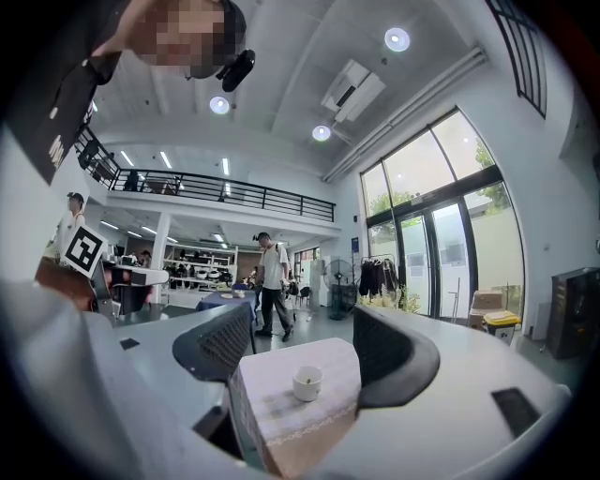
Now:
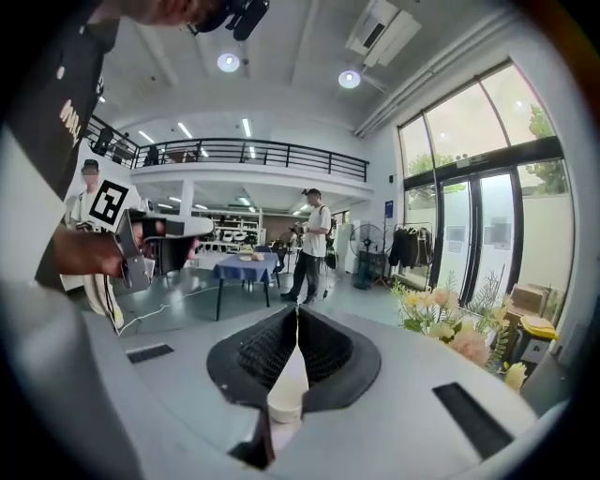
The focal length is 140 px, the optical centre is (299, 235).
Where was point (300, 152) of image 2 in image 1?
[275, 195]
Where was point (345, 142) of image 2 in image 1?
[315, 187]
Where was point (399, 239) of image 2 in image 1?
[367, 270]
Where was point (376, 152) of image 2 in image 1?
[341, 195]
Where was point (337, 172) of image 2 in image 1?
[307, 213]
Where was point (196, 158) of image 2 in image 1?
[175, 192]
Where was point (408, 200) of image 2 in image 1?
[371, 235]
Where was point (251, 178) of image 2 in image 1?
[228, 217]
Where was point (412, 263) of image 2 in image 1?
[381, 291]
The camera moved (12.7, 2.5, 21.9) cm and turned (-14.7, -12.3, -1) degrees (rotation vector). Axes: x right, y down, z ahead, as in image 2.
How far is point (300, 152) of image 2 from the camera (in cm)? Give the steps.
Match in image 1: (275, 195)
Lens distortion: too large to triangulate
Estimated depth: about 358.1 cm
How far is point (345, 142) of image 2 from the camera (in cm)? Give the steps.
Match in image 1: (315, 187)
Lens distortion: too large to triangulate
Estimated depth: about 388.1 cm
